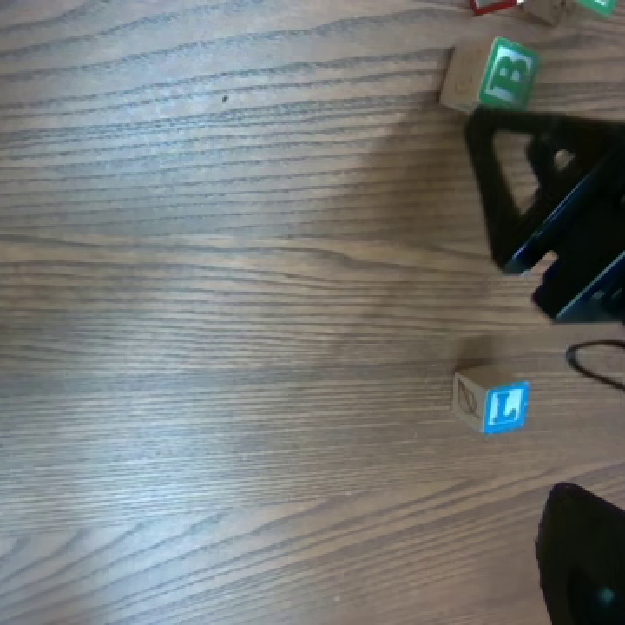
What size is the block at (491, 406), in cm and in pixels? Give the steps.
Actual size ≈ 4.1 cm
Opposite edges: (491, 367), (491, 433)
Size in the image = 433 - 367 = 66 px
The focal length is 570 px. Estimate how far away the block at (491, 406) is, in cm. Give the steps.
Distance = focal length · actual size / size in the image = 570 · 4.1 / 66 = 35.4 cm
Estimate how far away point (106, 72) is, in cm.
24.7
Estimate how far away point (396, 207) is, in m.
0.31
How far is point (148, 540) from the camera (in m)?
0.32
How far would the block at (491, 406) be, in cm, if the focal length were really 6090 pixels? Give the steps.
Distance = focal length · actual size / size in the image = 6090 · 4.1 / 66 = 378.3 cm
